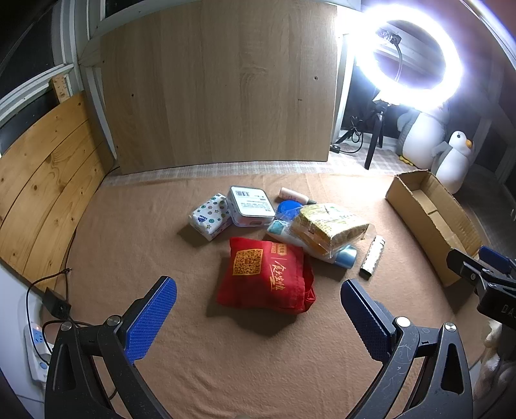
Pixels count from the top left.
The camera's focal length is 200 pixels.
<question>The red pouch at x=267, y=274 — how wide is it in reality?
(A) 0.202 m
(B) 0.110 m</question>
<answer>(B) 0.110 m</answer>
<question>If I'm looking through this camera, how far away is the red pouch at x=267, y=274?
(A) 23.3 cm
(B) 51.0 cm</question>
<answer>(A) 23.3 cm</answer>
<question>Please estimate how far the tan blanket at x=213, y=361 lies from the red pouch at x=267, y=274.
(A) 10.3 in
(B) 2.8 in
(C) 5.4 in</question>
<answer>(C) 5.4 in</answer>
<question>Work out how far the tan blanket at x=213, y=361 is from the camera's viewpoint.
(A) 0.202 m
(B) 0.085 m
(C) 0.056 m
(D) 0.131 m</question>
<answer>(A) 0.202 m</answer>
